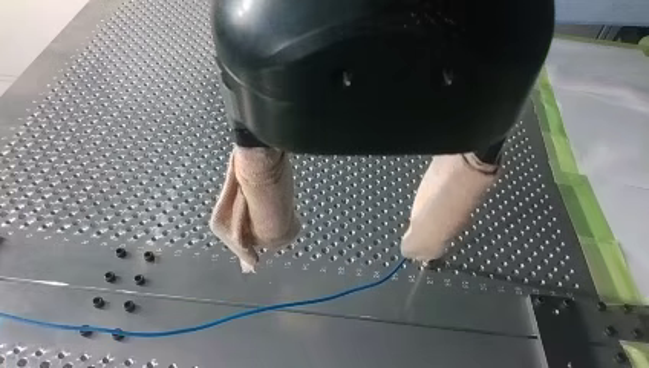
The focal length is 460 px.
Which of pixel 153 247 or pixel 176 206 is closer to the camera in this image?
pixel 153 247

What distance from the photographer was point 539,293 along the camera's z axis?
1.707 feet

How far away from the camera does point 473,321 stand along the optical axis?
489mm

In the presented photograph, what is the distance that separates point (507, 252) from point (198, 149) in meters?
0.414

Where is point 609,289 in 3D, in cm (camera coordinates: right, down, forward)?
(32.2, 10.4, 53.6)

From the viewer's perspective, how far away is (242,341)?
0.448 meters

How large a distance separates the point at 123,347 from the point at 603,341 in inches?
18.94

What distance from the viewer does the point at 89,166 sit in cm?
58.2

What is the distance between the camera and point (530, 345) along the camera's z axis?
47.7 cm

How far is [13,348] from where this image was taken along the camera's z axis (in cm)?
42.0

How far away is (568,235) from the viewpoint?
585mm

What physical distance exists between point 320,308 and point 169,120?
14.09 inches

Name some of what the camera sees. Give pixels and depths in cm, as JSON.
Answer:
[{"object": "table", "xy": [92, 154], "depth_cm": 59.6}]

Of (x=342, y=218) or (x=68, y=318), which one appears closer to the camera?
(x=68, y=318)

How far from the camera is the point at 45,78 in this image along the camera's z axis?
2.260 feet

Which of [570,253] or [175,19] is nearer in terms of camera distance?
[570,253]

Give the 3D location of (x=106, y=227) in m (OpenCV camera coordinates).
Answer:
(-0.250, 0.033, 0.522)

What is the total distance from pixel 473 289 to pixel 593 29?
75.1cm
